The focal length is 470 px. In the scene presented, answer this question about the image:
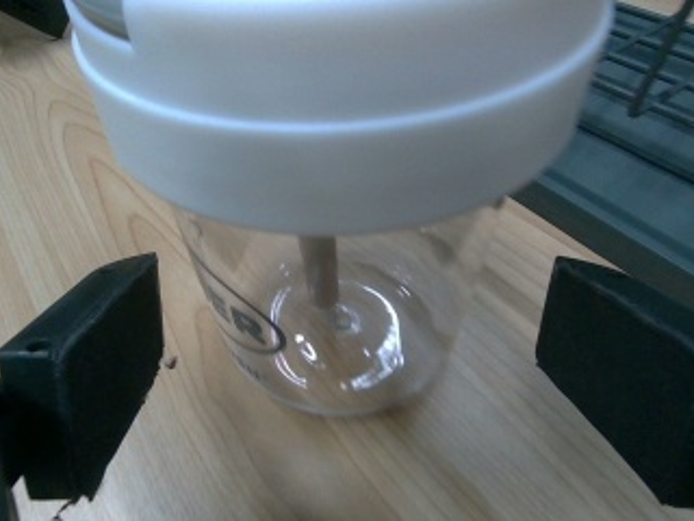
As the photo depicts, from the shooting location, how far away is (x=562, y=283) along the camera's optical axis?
88 millimetres

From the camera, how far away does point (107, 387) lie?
6.9 cm

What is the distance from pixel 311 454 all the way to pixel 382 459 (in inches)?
0.76

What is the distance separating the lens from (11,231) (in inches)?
7.11

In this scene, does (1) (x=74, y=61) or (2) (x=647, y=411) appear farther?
(1) (x=74, y=61)

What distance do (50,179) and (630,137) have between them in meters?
0.241

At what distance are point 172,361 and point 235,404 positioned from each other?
0.026 metres

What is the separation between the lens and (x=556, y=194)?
0.179 m

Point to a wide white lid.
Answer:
[343, 98]

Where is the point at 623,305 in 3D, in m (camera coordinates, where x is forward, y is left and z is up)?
(0.077, -0.042, -0.007)

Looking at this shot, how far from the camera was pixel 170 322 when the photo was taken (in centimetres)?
15.4

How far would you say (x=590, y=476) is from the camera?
126 mm

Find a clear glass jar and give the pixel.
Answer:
[337,315]

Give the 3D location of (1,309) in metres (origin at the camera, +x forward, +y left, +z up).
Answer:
(0.156, 0.123, -0.017)

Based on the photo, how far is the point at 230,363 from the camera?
0.144 metres

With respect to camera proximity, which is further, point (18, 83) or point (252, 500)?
point (18, 83)

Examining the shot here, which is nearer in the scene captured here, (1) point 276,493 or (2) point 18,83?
(1) point 276,493

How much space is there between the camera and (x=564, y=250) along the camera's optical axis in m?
0.177

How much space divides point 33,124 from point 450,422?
244 millimetres
